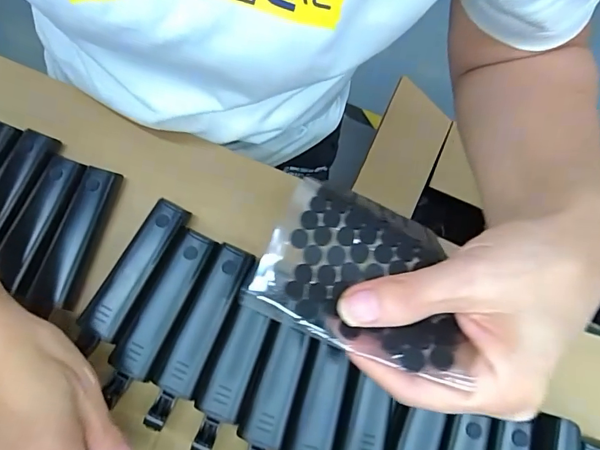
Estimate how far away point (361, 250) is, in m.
0.21
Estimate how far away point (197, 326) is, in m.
0.31
